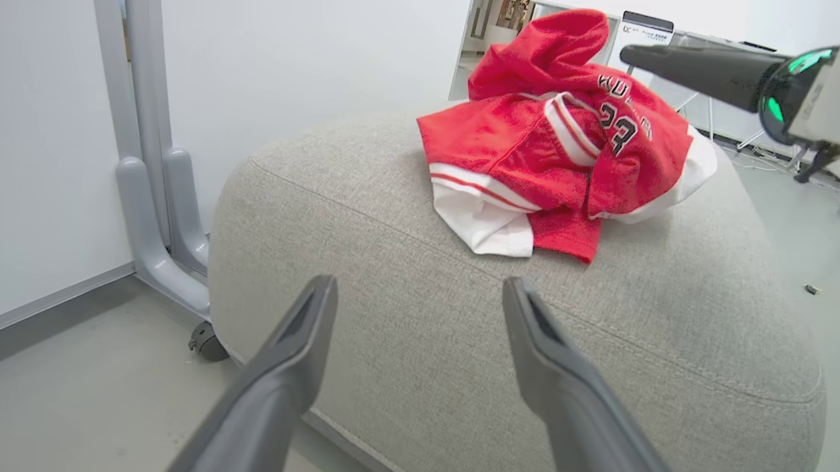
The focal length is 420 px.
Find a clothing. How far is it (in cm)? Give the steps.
Pixel: (566, 151)
Edges: (457, 232), (637, 82)
Size in the image = sqrt((637 - 457)**2 + (232 - 82)**2) = 234 px
Physical size ~ 16.4 cm
Distance = focal length * physical size / size in the image = 420 * 16.4 / 234 = 29.4 cm
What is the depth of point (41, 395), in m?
0.48
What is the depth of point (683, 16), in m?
2.58
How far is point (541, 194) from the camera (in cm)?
28.5
